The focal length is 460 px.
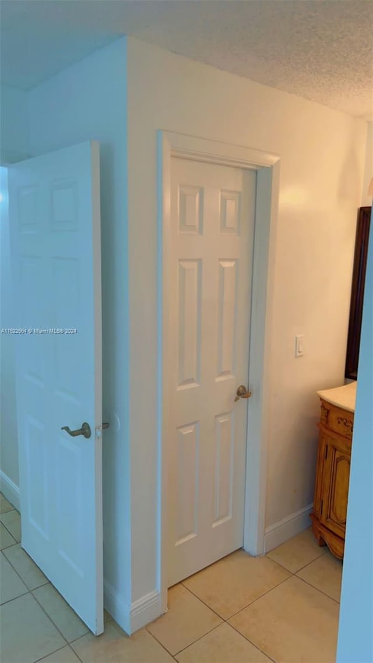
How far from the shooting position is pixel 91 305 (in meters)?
1.72

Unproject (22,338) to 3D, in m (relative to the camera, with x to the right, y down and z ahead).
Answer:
(-0.80, 0.03, 2.24)

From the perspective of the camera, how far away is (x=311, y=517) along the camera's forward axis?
8.66ft

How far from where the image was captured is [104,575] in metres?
2.10

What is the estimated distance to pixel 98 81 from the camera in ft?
5.71

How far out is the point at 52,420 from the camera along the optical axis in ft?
6.82

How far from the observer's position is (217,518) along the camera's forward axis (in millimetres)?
2373

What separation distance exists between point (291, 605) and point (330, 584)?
0.87 feet

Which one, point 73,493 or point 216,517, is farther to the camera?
point 216,517

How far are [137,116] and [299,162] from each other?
3.22ft

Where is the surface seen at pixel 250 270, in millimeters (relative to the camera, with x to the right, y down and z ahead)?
(316, -304, 2279)

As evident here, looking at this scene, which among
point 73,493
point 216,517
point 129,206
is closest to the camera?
point 129,206

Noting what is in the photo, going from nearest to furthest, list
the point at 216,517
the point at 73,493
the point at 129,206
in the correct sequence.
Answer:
1. the point at 129,206
2. the point at 73,493
3. the point at 216,517

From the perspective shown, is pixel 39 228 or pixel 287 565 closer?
pixel 39 228

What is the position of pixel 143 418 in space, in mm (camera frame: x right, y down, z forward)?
(-175, 350, 1852)

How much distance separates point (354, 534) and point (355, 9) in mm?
1457

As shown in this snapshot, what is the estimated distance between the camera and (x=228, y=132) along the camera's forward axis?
197cm

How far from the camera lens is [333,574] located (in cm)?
235

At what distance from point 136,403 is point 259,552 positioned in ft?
4.13

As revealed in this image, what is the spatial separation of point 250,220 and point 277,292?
1.26 ft

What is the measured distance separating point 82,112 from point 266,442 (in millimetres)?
1769

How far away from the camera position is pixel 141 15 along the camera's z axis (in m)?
1.42

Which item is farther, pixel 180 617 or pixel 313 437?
pixel 313 437
